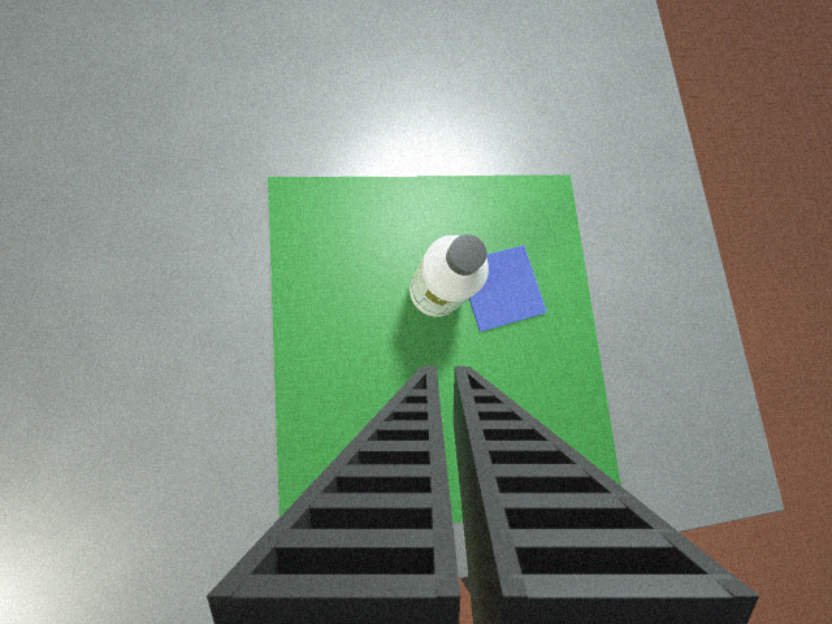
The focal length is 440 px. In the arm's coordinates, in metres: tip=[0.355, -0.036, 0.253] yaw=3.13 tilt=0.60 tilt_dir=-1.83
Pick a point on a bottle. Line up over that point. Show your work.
Bottle: at (449, 274)
Going straight down, the gripper lands at: (370, 395)
Offset right in the image: about 0.057 m
Offset up in the image: about 0.096 m
Image right, in the arm's axes = (cos(yaw), sin(yaw)) = (cos(3.13), sin(3.13)) = (-1.000, 0.012)
Image up, in the arm's axes = (-sin(yaw), cos(yaw)) = (-0.012, -1.000)
Move = offset right * image right + offset up * image up = 0.057 * (-1.000, 0.012) + 0.096 * (-0.012, -1.000) = (-0.058, -0.095) m
Target = tip + move = (0.355, -0.036) + (-0.058, -0.095) = (0.297, -0.131) m
Distance to move = sqrt((-0.058)^2 + (-0.095)^2) = 0.111 m
Lined up already (within 0.02 m)? 0.111 >= 0.02, so no
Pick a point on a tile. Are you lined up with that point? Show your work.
Tile: at (507, 290)
Going straight down, the gripper lands at: (370, 395)
Offset right in the image: about 0.145 m
Offset up in the image: about 0.109 m
Image right, in the arm's axes = (cos(yaw), sin(yaw)) = (cos(3.13), sin(3.13)) = (-1.000, 0.012)
Image up, in the arm's axes = (-sin(yaw), cos(yaw)) = (-0.012, -1.000)
Move = offset right * image right + offset up * image up = 0.145 * (-1.000, 0.012) + 0.109 * (-0.012, -1.000) = (-0.146, -0.107) m
Target = tip + move = (0.355, -0.036) + (-0.146, -0.107) = (0.209, -0.143) m
Distance to move = sqrt((-0.146)^2 + (-0.107)^2) = 0.181 m
Lined up (within 0.02 m)? 0.181 >= 0.02, so no
